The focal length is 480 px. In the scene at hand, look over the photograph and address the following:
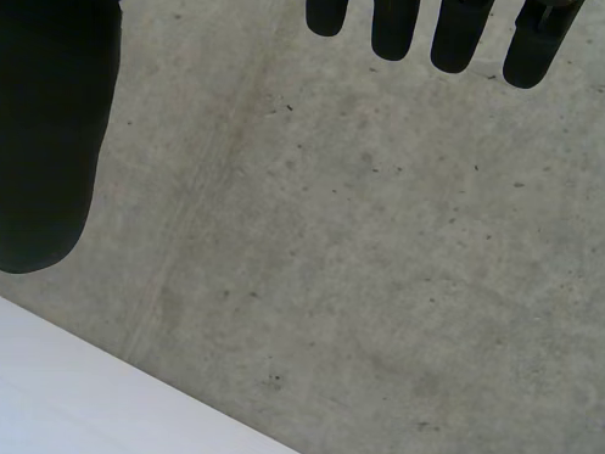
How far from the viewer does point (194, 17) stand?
27.20 inches

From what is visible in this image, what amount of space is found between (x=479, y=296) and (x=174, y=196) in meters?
0.440

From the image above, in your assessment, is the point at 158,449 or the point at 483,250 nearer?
the point at 158,449

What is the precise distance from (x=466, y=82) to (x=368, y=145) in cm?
15.4

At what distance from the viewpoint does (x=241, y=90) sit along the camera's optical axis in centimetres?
67.8

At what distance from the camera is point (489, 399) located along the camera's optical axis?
2.029 ft

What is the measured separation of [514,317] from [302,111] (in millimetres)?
392

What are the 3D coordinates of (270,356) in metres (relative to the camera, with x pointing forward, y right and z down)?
(0.665, -0.043, 0.177)

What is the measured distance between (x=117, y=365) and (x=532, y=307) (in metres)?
0.564

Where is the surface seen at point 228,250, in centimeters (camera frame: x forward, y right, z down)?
(67.7, -10.4, 3.2)

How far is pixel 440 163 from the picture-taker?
63.3cm

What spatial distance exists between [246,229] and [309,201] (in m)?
0.097

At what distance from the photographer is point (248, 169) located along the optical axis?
26.55 inches

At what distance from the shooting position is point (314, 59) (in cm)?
66.2

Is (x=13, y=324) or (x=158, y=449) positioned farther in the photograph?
(x=13, y=324)

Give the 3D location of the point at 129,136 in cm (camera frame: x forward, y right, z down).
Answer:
(70.4, -25.4, -13.2)

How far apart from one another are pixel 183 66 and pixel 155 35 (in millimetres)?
65

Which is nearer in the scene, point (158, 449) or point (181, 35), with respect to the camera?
point (158, 449)

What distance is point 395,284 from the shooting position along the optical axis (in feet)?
2.100

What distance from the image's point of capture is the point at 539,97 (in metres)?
0.614

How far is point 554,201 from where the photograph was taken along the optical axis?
609 millimetres
